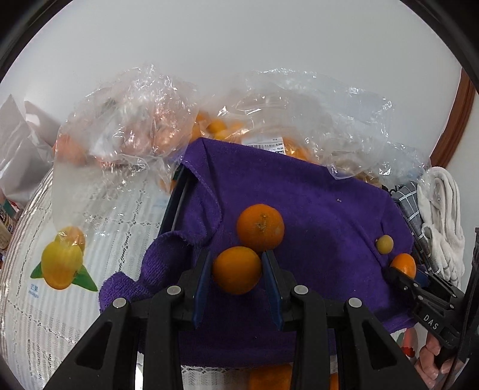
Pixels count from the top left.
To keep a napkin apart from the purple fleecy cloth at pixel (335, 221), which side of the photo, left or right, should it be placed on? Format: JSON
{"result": "left"}
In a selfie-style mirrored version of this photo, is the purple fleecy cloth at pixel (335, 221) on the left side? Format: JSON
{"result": "yes"}
